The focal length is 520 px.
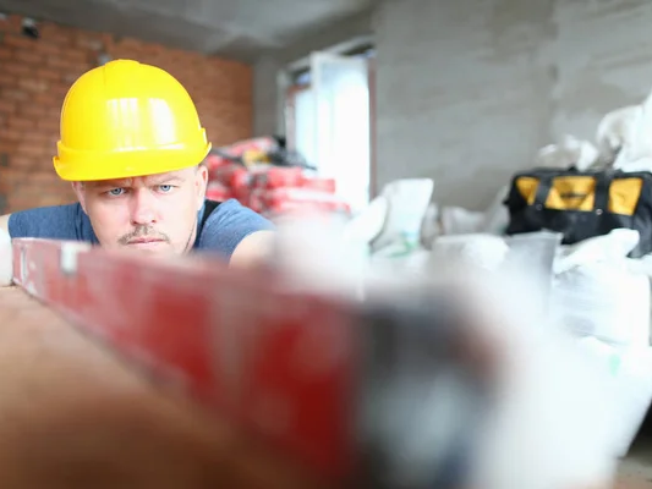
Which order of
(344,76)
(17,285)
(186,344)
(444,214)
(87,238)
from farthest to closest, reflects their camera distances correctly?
1. (344,76)
2. (444,214)
3. (87,238)
4. (17,285)
5. (186,344)

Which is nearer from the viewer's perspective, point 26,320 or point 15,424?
point 15,424

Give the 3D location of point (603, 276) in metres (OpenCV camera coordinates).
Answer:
(0.89, 0.10, 1.66)

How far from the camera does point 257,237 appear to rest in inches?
30.9

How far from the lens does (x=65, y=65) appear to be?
494 cm

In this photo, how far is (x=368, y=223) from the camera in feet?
9.01

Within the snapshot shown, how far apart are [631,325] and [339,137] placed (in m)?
3.88

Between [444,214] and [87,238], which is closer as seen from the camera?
[87,238]

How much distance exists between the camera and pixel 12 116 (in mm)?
4665

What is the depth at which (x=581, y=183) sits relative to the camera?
7.02ft

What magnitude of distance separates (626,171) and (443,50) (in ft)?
7.76

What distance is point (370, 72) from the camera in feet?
16.1

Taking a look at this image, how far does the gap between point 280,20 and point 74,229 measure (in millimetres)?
4209

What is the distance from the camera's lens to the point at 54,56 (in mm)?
4879

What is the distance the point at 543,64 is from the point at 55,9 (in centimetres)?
412

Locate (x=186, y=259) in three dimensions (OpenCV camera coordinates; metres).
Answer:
(-0.08, 0.01, 0.28)

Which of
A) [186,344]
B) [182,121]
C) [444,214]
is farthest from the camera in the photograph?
[444,214]

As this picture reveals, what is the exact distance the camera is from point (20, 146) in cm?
472

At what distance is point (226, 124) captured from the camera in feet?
19.7

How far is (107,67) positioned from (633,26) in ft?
10.0

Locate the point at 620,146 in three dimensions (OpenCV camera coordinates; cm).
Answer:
(127, -43, 224)

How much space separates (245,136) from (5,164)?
2540 millimetres

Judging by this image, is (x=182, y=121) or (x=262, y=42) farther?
(x=262, y=42)
